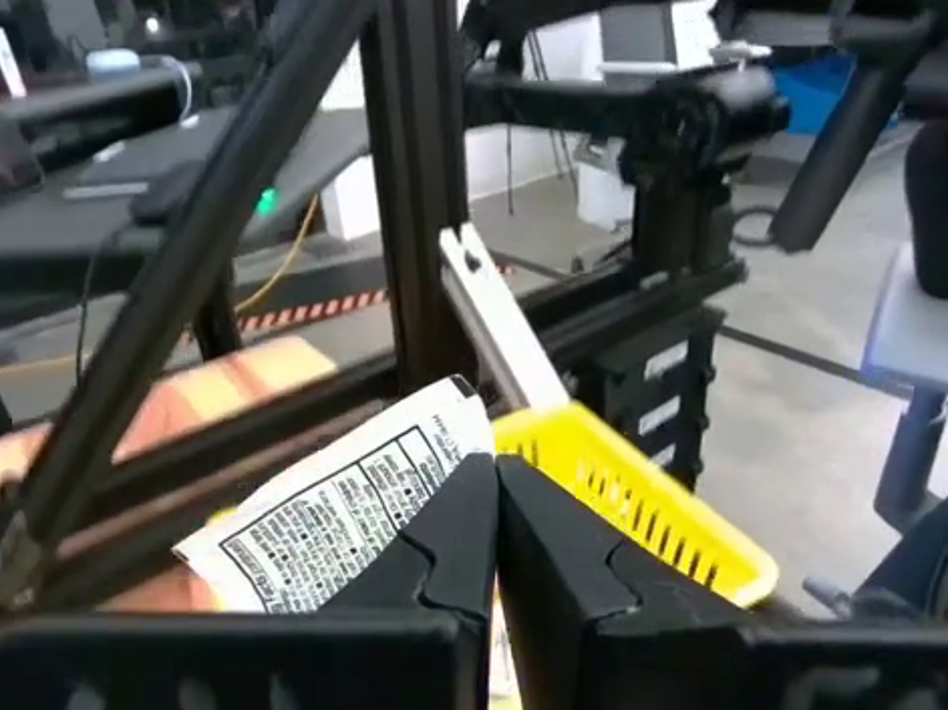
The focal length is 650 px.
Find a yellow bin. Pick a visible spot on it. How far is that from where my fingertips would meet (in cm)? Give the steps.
Where the fingertips would meet: at (497, 484), depth ~ 11.0 cm
Yellow bin: at (572, 445), depth ~ 26.6 cm
Forward = object depth - fingertip depth = 26.6 - 11.0 = 15.6 cm
Right of the fingertips ~ 4.5 cm
Down from the fingertips ~ 1.2 cm
Distance = sqrt(forward**2 + right**2 + down**2) = sqrt(15.6**2 + 4.5**2 + 1.2**2) = 16.3 cm
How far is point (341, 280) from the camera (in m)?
2.13
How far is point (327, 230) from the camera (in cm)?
258.9
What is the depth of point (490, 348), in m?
0.31
